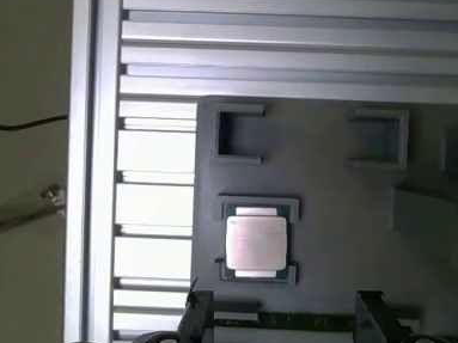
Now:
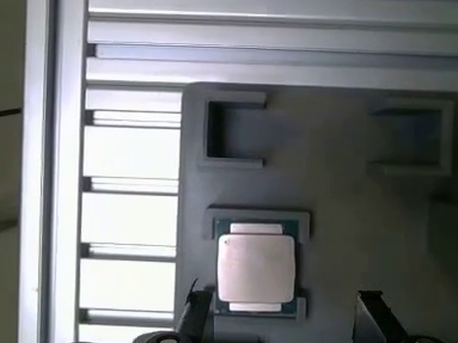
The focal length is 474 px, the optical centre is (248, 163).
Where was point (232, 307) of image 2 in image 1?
[237, 274]
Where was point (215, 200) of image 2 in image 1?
[224, 189]
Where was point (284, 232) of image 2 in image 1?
[278, 214]
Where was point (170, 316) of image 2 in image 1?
[188, 283]
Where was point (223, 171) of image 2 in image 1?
[230, 166]
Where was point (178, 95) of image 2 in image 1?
[194, 105]
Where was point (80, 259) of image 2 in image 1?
[115, 238]
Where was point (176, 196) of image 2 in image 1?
[192, 186]
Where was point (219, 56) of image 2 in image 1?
[227, 74]
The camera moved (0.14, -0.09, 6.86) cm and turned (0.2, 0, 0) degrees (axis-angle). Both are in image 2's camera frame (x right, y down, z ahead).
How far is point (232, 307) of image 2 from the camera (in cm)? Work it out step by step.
Match in image 1: (237, 274)
Lens distortion: small
Corrected for the turn = (237, 274) rotated by (-0.2, 0, 0) degrees = (237, 276)
Shift in y = 276 - 307 = -31 px
Pixels from centre = 276 - 163 = 113 px
Depth = (focal length × move down - pixels from centre × move ahead) / shift = (474 × (-0.09) - 113 × 6.86) / (-31) = (-42.66 - 775.18) / (-31) = -817.84 / (-31) = 26.4 cm
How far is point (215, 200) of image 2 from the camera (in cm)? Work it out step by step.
Match in image 1: (224, 189)
Lens distortion: small
Corrected for the turn = (224, 189) rotated by (-0.2, 0, 0) degrees = (224, 191)
Shift in x = 224 - 215 = 9 px, too small to triangulate
Depth ≈ 27.1 cm
